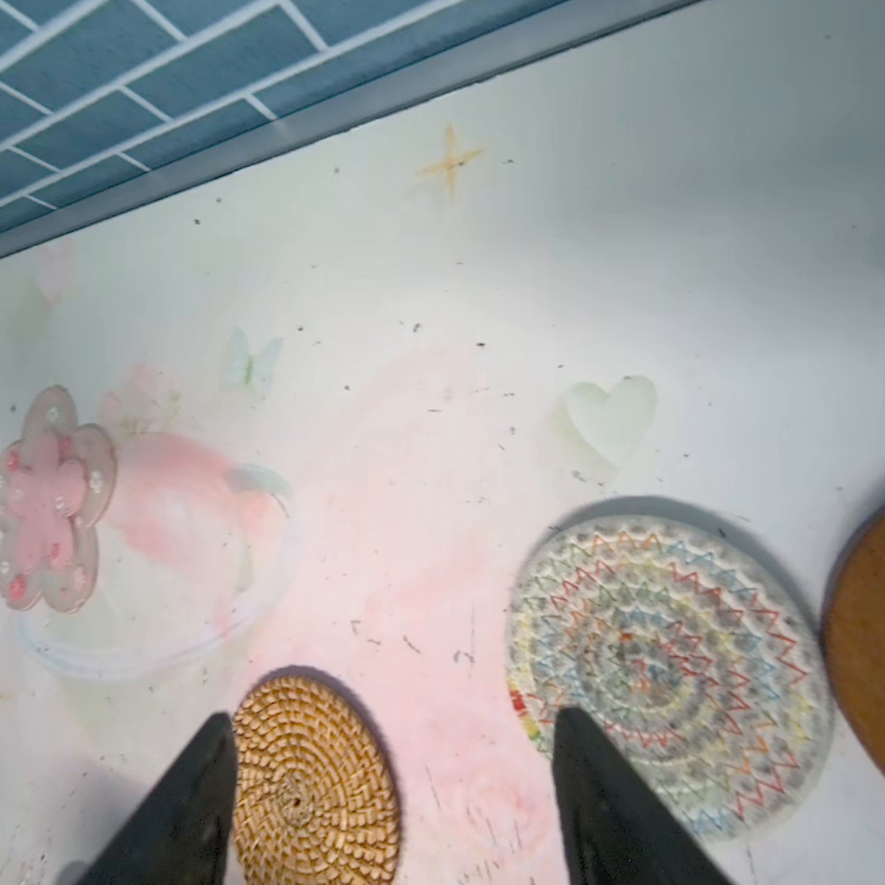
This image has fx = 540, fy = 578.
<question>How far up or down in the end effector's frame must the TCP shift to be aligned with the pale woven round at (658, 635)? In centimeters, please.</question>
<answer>The gripper should go 6.5cm down.</answer>
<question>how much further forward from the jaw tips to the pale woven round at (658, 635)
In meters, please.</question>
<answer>Roughly 0.083m ahead of the tips.</answer>
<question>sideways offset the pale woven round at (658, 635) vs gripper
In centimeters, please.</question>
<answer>Close to 10.1cm to the right.</answer>
